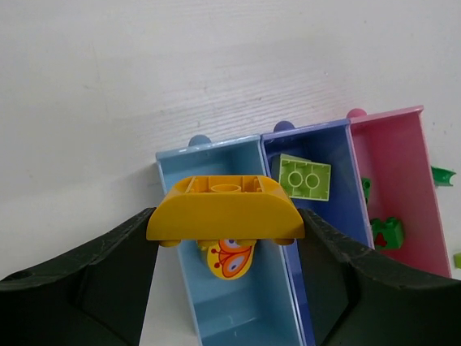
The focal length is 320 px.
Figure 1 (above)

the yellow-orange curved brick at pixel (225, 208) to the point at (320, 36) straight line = 273 millimeters.
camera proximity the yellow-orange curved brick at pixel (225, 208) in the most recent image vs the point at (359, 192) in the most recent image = The yellow-orange curved brick at pixel (225, 208) in the most recent image.
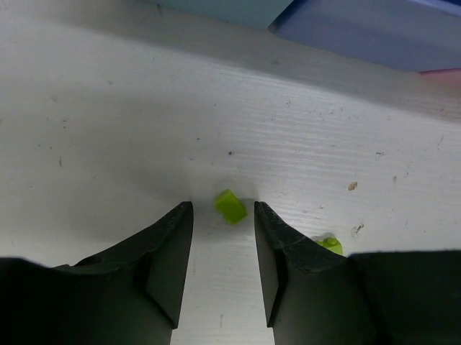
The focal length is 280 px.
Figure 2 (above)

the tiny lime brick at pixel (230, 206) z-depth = 149 millimeters.
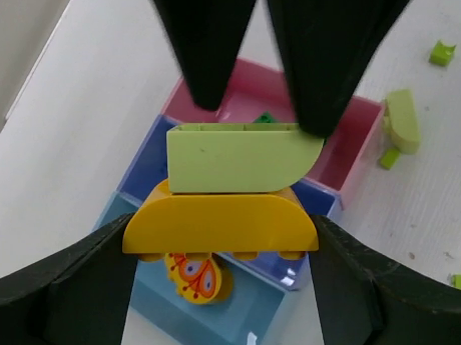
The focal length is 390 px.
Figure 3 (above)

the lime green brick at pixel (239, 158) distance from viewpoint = 119 millimeters.
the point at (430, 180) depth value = 324 millimeters.
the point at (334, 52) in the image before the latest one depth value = 134 millimeters.
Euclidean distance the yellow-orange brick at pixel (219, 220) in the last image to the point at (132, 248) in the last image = 29 millimeters.
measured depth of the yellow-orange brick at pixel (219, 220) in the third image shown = 123 millimeters.
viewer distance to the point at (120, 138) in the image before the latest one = 138 millimeters.
